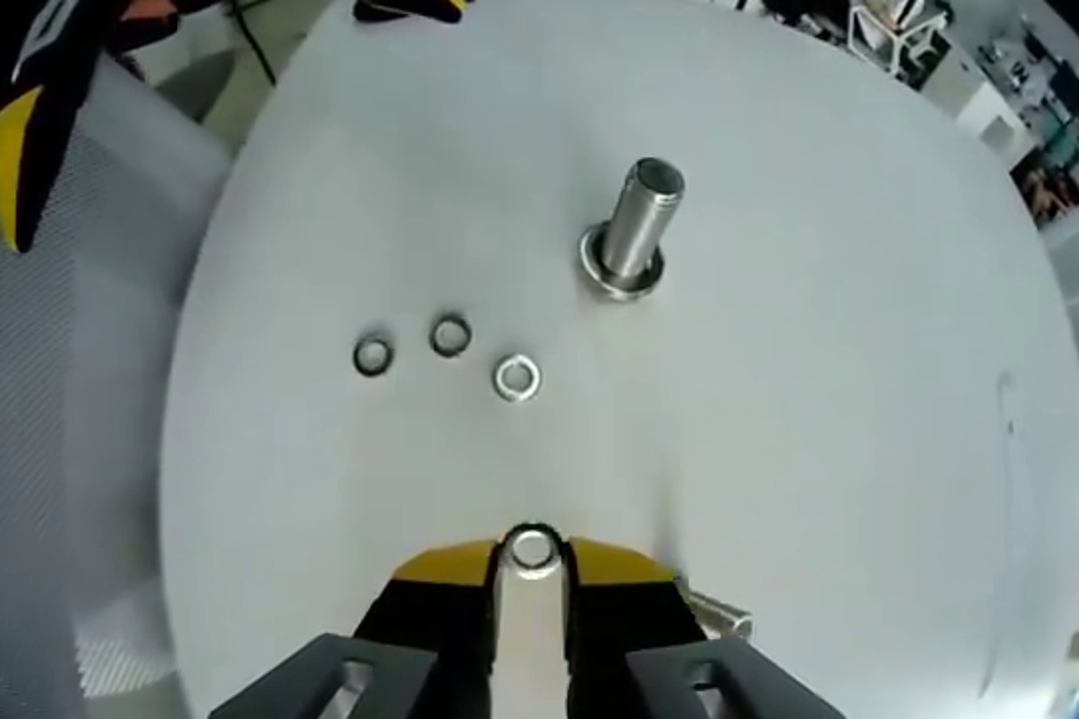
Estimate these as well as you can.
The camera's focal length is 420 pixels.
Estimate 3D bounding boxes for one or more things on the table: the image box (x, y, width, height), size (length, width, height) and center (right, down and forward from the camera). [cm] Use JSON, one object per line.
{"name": "silver metal bolt", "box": [579, 157, 106, 144], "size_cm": [3.4, 2.6, 6.6], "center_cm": [3.3, -4.4, 15.3]}

